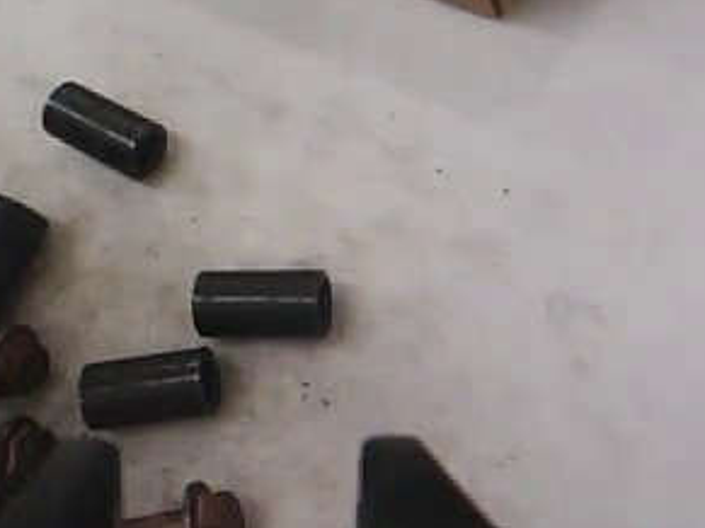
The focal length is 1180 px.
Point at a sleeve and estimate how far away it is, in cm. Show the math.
Location: (146, 388)
Edge pixels: (78, 400), (222, 379)
Apparent size = sqrt((222 - 78)^2 + (400 - 379)^2) = 146 px
Physical size: about 3.7 cm
Depth = focal length * physical size / apparent size = 1180 * 3.7 / 146 = 29.9 cm
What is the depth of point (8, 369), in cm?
31.4
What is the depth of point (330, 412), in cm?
29.8
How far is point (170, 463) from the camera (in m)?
0.305
